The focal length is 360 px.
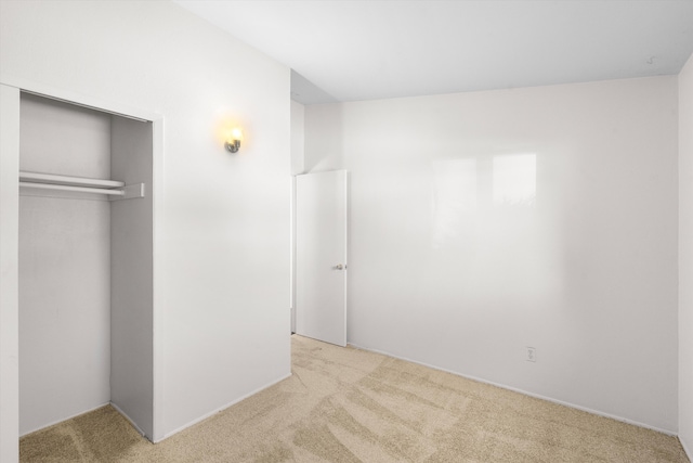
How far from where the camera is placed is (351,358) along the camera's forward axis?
148 inches

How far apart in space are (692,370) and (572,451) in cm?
98

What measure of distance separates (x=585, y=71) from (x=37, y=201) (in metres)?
4.01

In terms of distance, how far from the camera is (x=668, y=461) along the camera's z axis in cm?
230

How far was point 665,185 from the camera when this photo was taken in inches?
105

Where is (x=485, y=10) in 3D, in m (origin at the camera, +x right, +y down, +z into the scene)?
(0.82, -1.31, 2.12)

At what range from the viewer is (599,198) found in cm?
286

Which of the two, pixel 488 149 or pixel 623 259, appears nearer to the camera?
pixel 623 259

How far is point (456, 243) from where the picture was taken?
3477 millimetres

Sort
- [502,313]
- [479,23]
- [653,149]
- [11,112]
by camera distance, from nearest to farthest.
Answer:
1. [11,112]
2. [479,23]
3. [653,149]
4. [502,313]

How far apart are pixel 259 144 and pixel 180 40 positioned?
0.88 metres

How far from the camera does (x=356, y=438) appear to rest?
238 cm

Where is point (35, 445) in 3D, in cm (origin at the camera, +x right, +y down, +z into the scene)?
(-193, 132, 221)

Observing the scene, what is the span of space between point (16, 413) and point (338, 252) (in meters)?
2.85

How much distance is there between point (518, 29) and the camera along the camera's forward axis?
2311 millimetres

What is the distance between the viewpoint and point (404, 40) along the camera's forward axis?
8.33 feet

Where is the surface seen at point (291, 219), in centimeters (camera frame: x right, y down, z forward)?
(-68, -15, 444)

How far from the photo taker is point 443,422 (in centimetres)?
261

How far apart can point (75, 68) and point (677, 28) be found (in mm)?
3467

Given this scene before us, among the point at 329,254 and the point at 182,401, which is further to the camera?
the point at 329,254

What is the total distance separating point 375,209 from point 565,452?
2.58 meters

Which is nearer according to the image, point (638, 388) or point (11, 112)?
point (11, 112)

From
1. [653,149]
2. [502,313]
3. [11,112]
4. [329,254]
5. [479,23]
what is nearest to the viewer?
[11,112]
